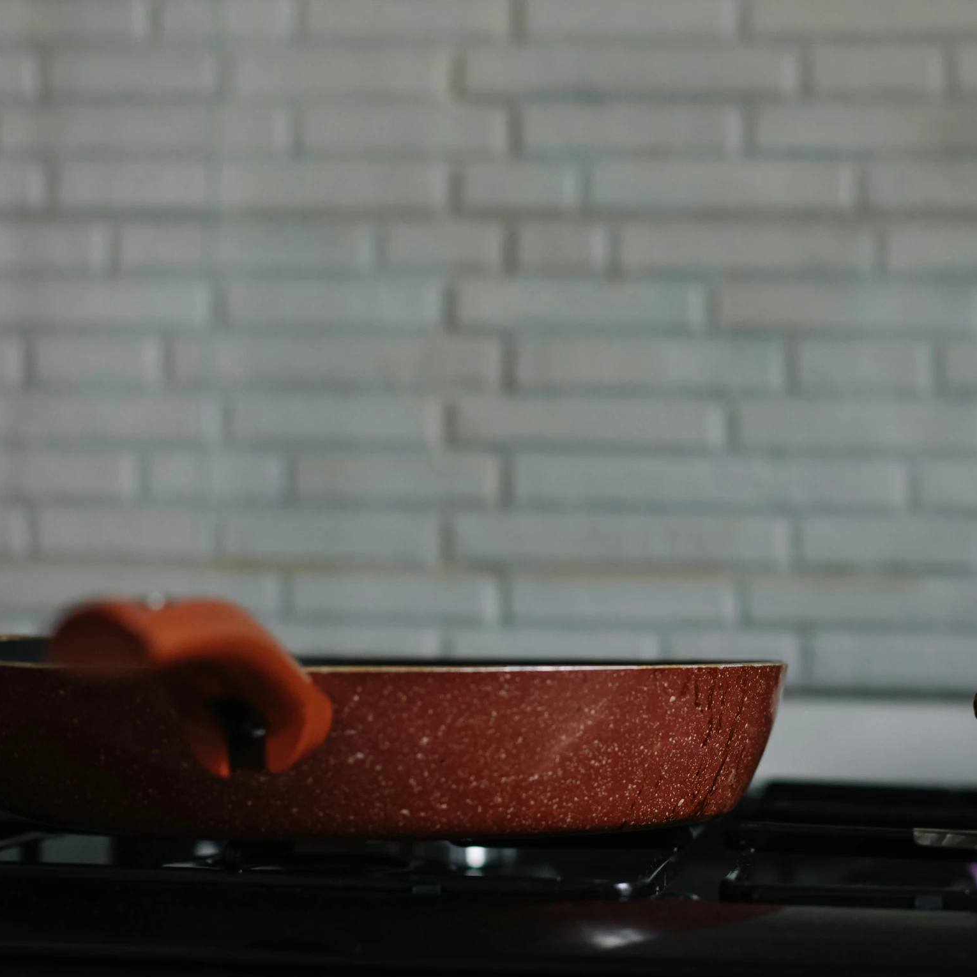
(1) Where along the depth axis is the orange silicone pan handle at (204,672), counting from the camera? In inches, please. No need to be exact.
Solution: Roughly 25 inches from the viewpoint.
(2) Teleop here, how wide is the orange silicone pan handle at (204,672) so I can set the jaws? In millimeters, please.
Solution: Looks like 41 millimeters.
